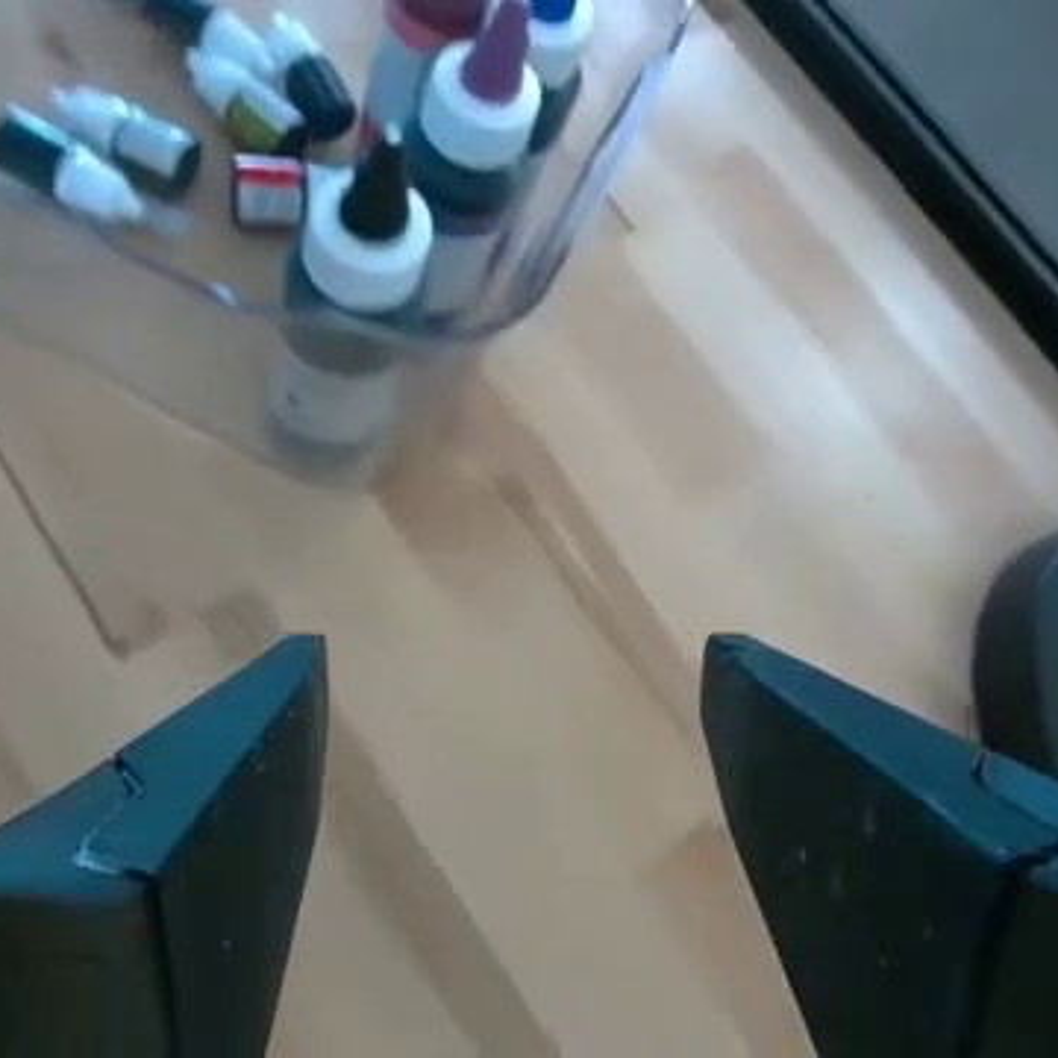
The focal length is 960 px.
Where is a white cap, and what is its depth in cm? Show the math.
Location: (365, 274)
Endpoints: (303, 233), (427, 253)
Span in the image = √((427 - 303)² + (253 - 233)²) = 126 px
True span ≈ 2.7 cm
Depth = focal length · true span / span in the image = 960 · 2.7 / 126 = 20.6 cm
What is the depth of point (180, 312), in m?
0.283
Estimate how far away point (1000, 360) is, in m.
0.375
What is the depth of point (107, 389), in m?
0.283
